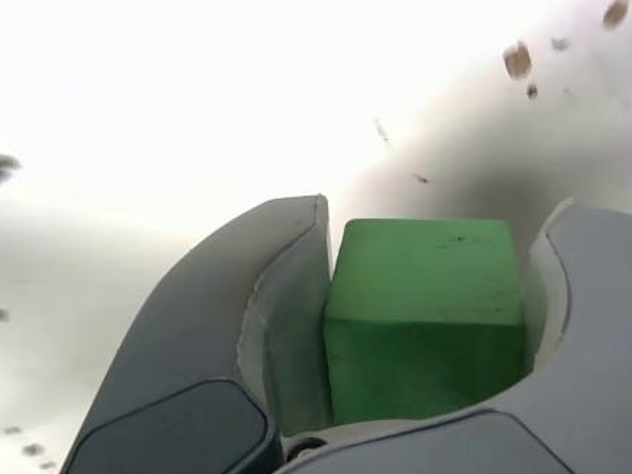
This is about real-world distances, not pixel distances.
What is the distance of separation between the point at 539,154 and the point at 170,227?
0.609ft

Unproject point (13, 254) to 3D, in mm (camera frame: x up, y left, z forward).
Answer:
(-10, 170, 314)

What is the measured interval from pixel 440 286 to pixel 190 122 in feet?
0.617

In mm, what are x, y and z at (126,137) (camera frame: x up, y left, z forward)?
(48, 92, 273)

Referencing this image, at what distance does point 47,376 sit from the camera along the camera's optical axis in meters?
0.356

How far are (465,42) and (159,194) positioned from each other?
0.163 metres

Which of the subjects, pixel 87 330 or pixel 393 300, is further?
pixel 87 330

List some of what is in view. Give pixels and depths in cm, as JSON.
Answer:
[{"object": "green cube", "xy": [421, 316], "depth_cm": 10.4}]

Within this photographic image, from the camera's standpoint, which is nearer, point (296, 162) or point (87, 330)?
point (296, 162)

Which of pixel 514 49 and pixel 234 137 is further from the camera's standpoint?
pixel 234 137

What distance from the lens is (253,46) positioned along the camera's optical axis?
24.6cm

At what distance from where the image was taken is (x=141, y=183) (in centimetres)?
28.4

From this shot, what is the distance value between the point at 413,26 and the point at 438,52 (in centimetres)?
1.5

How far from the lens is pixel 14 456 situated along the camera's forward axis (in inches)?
15.67

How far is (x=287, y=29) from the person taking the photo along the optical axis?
24.1cm

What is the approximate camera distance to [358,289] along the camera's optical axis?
0.368ft

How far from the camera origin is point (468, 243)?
11.9 centimetres

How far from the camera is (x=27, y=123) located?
277 millimetres
